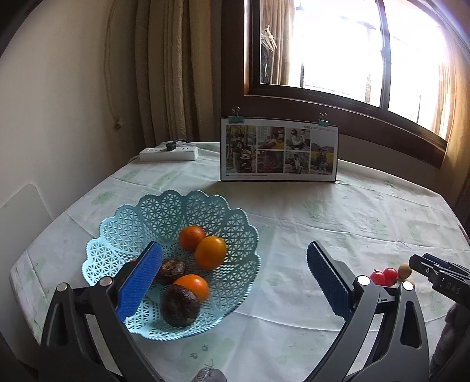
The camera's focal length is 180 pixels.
[request] Now determine: the power strip or the table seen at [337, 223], which is farther from the camera?
A. the power strip B. the table
[reply] A
[request] Does the photo board measure wider than 7 cm across?
A. No B. Yes
[reply] B
[request] Which is farther from the spot the photo was taken from, the basket or the photo board?
A. the basket B. the photo board
[reply] B
